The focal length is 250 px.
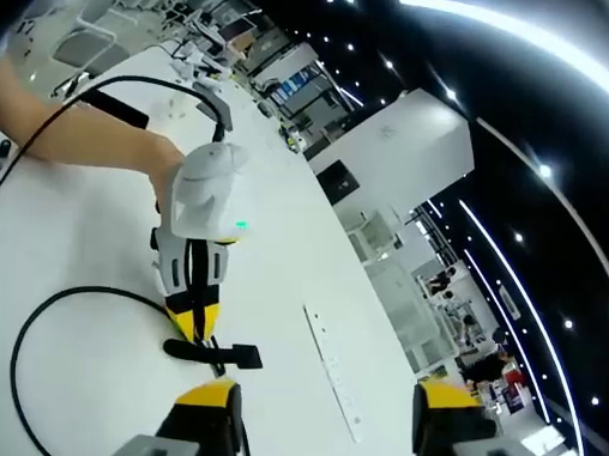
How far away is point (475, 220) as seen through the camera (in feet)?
13.49

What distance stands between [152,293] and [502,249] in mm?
5355

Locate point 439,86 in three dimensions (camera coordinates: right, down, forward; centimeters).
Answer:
(191.9, -220.3, 294.8)

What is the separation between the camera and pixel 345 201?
321.8cm

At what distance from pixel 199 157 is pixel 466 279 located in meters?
5.28

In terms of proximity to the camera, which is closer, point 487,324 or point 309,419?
point 309,419

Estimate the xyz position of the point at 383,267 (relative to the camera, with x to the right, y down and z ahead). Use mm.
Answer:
(415, 205, 1277)

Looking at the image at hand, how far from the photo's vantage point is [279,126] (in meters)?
1.68

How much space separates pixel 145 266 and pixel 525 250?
4.93m

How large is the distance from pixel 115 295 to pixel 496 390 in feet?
18.73

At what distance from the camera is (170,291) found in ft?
0.68

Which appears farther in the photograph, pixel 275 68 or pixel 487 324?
pixel 275 68

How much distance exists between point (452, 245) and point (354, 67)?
13.847 ft

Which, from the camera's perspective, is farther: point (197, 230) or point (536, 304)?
point (536, 304)

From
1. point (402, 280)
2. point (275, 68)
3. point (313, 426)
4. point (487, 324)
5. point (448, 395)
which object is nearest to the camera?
point (448, 395)

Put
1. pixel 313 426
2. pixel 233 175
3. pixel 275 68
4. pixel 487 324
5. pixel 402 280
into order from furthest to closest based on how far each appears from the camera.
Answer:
1. pixel 275 68
2. pixel 487 324
3. pixel 402 280
4. pixel 313 426
5. pixel 233 175

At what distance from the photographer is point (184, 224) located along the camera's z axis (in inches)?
6.74

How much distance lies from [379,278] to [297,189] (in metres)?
0.63

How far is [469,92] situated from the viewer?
2.50 m

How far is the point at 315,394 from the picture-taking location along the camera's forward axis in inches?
13.41

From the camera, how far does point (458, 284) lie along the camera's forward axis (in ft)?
13.83

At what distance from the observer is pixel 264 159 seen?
89.4 cm

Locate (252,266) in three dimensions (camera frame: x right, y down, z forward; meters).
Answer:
(-0.094, 0.067, 0.442)
